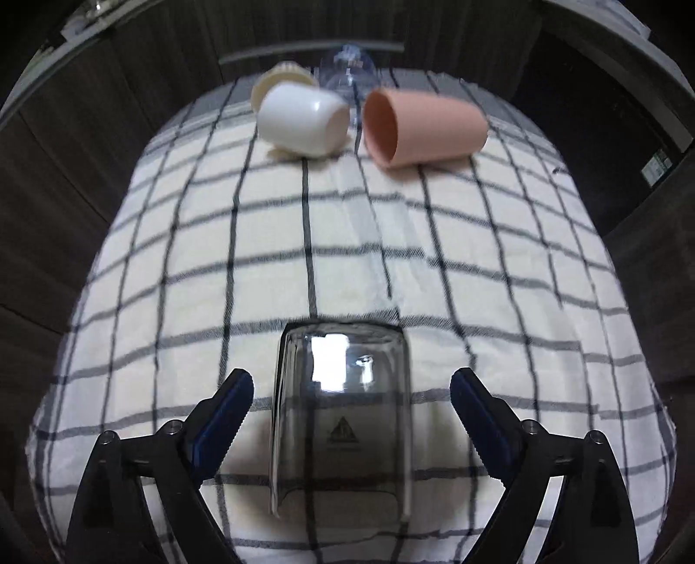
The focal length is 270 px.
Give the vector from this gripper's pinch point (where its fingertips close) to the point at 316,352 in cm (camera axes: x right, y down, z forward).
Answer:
(-2.2, -0.4, 2.9)

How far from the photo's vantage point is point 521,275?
0.622 ft

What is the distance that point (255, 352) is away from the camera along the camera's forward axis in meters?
0.164

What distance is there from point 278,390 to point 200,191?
198 mm

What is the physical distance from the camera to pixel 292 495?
0.129 m

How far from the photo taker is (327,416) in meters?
0.147

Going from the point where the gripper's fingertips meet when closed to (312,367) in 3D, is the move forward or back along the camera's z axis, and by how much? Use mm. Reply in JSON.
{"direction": "forward", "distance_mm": 26}

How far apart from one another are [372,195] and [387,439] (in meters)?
0.184

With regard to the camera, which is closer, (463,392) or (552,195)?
(463,392)

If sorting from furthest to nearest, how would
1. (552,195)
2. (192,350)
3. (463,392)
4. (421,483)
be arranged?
(552,195)
(192,350)
(421,483)
(463,392)

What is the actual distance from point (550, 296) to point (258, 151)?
308mm

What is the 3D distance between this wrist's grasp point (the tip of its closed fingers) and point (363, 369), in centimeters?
3.0

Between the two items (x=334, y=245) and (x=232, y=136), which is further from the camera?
(x=232, y=136)

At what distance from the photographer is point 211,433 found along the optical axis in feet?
0.236

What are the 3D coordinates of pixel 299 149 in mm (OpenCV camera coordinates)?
(-46, -131, 209)

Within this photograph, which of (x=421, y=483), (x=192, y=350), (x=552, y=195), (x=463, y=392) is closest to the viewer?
(x=463, y=392)

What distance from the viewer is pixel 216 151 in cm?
23.7

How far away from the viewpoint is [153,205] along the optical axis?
211 mm

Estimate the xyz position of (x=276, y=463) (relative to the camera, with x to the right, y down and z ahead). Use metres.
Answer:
(-0.046, 0.101, 0.136)

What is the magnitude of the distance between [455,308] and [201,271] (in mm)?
191

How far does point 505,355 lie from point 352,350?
10.9 centimetres

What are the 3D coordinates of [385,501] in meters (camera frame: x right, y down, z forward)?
(0.022, 0.127, 0.130)

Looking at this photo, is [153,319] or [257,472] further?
[153,319]

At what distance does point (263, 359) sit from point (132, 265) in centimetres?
16.3

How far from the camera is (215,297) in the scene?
177 millimetres

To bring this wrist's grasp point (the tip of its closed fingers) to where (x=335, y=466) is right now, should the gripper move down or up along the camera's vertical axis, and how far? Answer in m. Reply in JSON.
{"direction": "down", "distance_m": 0.065}

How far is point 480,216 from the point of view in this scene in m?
0.211
